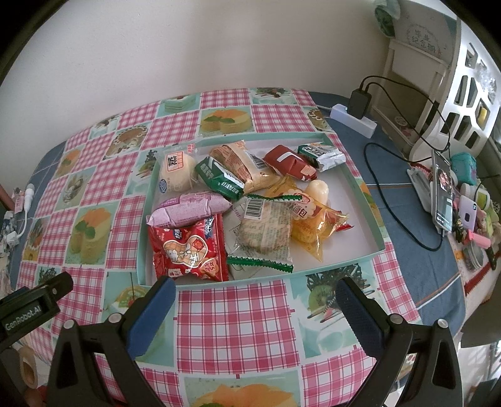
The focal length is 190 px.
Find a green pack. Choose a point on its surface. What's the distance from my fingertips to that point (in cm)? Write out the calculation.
Where the fingertips would meet: at (255, 274), depth ≈ 12.9 cm
Green pack: at (219, 181), depth ≈ 20.6 cm
Forward = object depth − fingertip depth = 20.6 − 12.9 = 7.7 cm
Right of the fingertips ≈ -3.9 cm
Down from the fingertips ≈ -7.9 cm
Total distance = √(forward² + right² + down²) = √(7.7² + (-3.9)² + (-7.9)²) = 11.7 cm
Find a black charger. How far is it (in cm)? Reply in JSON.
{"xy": [357, 112], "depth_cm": 33.8}
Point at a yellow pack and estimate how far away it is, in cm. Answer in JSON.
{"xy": [315, 221], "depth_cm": 19.3}
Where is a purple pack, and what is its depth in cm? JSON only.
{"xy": [190, 208], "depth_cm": 20.0}
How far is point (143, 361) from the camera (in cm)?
14.2
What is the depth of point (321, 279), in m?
0.206
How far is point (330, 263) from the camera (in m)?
0.212
